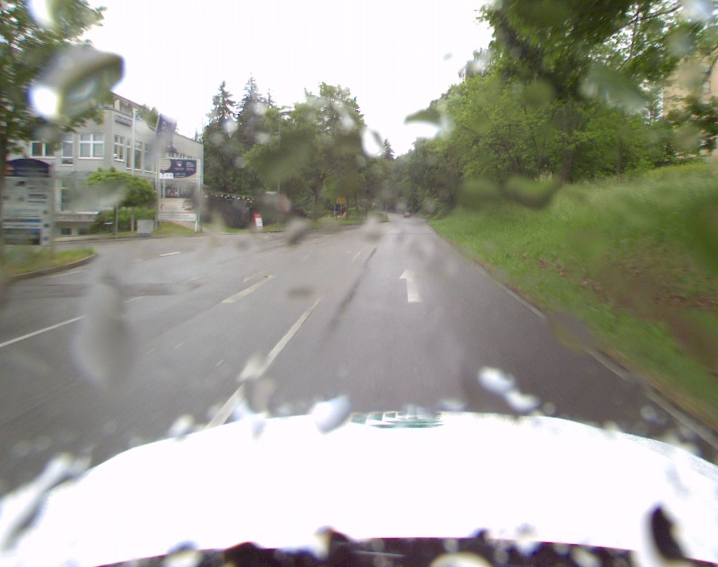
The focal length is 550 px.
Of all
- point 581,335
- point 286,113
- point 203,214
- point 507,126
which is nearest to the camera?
point 581,335

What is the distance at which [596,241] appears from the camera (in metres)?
14.3

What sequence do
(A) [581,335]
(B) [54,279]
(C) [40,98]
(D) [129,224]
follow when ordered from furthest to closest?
(D) [129,224] > (C) [40,98] > (B) [54,279] > (A) [581,335]

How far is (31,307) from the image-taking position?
9287mm

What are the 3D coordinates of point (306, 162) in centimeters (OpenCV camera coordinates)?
(-424, -1000, 4485)

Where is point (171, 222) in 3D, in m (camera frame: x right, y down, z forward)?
(-13.81, -4.63, 41.53)

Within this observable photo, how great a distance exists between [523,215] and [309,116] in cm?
2172

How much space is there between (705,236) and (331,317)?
789 cm

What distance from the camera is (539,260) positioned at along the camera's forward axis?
15218mm

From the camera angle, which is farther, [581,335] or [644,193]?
[644,193]

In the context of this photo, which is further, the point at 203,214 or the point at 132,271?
the point at 203,214

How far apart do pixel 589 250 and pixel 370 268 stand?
563cm

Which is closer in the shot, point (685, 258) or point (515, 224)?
point (685, 258)

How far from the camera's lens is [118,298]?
9.91m

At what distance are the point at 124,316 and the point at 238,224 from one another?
36819 mm

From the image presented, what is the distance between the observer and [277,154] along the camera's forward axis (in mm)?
41031

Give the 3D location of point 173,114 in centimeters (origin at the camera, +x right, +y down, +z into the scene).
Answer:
(-1390, -1263, 4087)

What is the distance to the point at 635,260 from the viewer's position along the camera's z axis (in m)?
11.5

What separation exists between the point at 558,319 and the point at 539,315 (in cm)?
29

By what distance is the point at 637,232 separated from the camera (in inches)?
513

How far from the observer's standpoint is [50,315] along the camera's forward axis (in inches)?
339

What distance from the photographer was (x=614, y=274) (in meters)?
11.3

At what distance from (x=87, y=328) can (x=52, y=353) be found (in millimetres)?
1124
